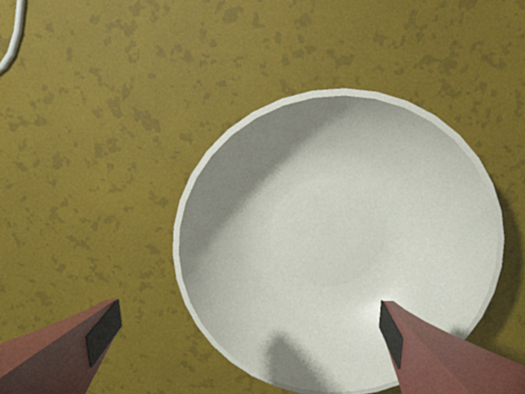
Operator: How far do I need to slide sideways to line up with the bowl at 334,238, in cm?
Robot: That's 4.4 cm right.
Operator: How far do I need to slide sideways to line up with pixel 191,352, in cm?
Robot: That's 5.1 cm left.
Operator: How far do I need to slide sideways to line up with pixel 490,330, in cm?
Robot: That's 14.9 cm right.
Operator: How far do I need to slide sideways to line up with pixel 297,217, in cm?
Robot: That's 2.1 cm right.
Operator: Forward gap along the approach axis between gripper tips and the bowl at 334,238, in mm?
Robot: Looks like 100 mm.
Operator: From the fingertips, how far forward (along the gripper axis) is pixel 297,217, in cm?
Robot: Close to 10.1 cm.
